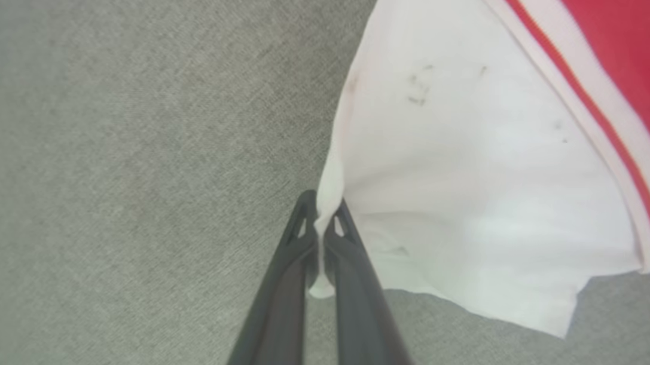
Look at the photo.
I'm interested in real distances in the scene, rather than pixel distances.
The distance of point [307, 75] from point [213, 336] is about 133mm.
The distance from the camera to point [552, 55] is 97mm.
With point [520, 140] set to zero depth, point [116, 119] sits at 31mm.
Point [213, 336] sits 148mm from the camera.
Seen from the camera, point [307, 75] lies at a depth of 114mm.
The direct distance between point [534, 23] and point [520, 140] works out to 41mm.
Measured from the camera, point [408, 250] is 121mm away.
